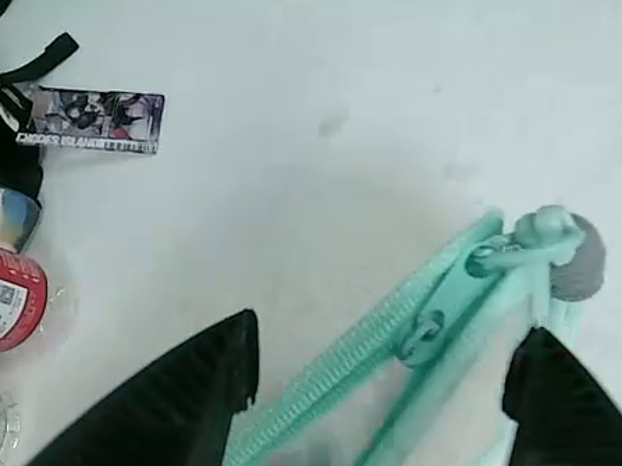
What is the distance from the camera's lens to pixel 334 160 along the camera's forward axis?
421 millimetres

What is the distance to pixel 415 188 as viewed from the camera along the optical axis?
15.56 inches

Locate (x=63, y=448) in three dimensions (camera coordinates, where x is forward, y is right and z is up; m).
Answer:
(0.090, -0.036, -0.031)

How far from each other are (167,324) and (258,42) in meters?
0.224

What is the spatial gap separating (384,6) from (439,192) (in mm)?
156

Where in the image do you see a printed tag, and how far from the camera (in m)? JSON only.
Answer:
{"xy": [95, 118], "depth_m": 0.481}

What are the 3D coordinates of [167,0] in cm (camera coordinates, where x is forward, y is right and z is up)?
(52.5, -12.1, 19.6)

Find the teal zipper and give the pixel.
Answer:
(394, 338)

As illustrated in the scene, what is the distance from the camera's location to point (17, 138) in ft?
1.563

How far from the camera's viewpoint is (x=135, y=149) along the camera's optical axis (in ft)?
1.551

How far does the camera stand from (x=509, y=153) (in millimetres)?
383

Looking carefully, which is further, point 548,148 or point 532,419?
point 548,148

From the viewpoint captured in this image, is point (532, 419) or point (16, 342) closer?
point (532, 419)

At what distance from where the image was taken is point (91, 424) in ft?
0.314

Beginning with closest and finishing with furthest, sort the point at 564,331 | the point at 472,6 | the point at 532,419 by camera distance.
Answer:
the point at 532,419
the point at 564,331
the point at 472,6

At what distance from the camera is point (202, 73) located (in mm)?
485

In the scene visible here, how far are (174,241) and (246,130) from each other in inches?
3.78

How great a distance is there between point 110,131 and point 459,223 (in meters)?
0.273

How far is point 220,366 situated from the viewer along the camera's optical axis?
0.384 feet
